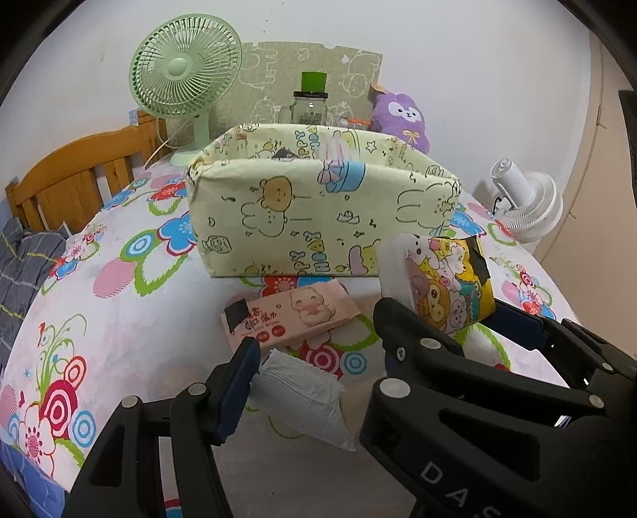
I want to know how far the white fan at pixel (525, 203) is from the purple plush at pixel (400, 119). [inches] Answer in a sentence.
distance from the white fan at pixel (525, 203) to the purple plush at pixel (400, 119) is roughly 19.4 in
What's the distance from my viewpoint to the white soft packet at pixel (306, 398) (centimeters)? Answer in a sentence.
The z-distance from the camera to the white soft packet at pixel (306, 398) is 9.5 cm.
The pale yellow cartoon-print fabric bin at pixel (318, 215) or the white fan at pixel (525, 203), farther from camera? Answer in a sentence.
Checking the pale yellow cartoon-print fabric bin at pixel (318, 215) against the white fan at pixel (525, 203), the farther from the camera turns out to be the white fan.
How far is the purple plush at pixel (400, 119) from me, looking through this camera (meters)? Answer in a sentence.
The range from the camera to the purple plush at pixel (400, 119) is 0.461 m.
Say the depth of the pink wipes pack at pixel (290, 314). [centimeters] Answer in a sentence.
The distance from the camera to the pink wipes pack at pixel (290, 314) is 16.3 cm.
